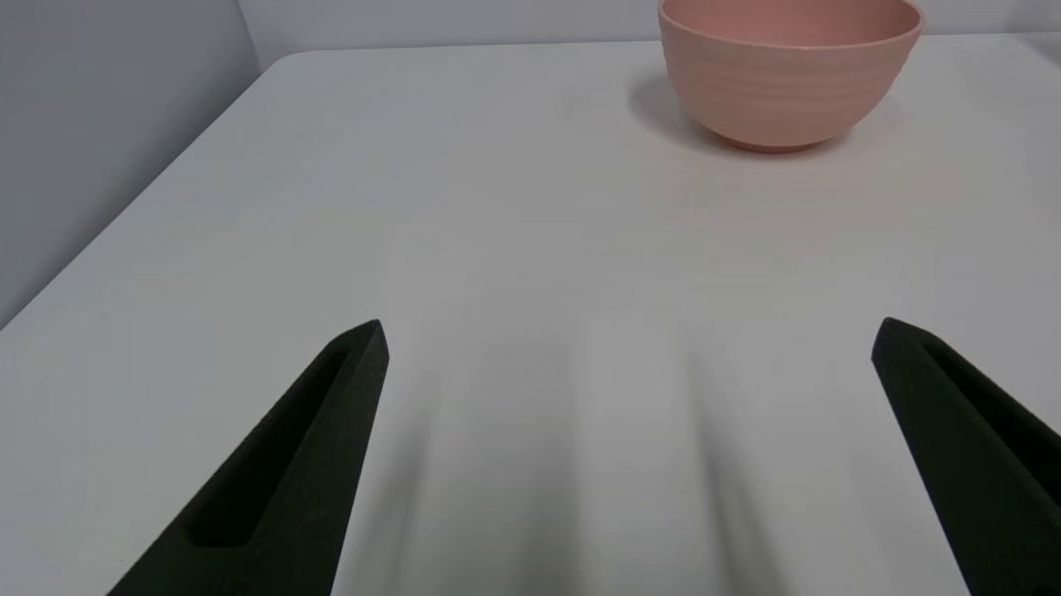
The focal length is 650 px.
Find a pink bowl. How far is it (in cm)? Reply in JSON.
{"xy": [789, 64], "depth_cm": 32.3}
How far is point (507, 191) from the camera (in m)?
0.366
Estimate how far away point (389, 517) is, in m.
0.207
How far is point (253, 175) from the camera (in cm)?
39.0
